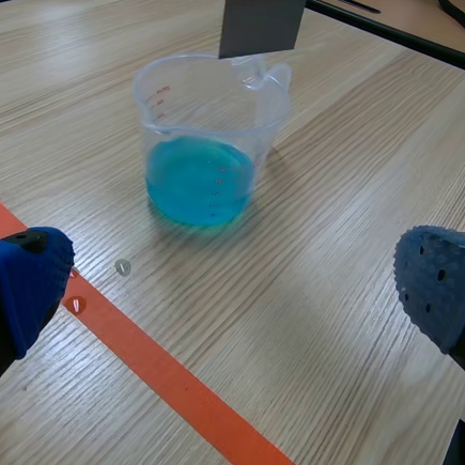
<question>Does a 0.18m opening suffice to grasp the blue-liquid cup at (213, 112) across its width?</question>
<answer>yes</answer>
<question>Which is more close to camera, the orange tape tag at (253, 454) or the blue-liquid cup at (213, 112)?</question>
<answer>The orange tape tag, it seems.</answer>
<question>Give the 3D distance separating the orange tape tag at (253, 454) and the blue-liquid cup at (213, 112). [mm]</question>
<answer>approx 224mm</answer>
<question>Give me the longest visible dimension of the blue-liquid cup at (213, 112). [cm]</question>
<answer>Looks like 11.3cm.</answer>
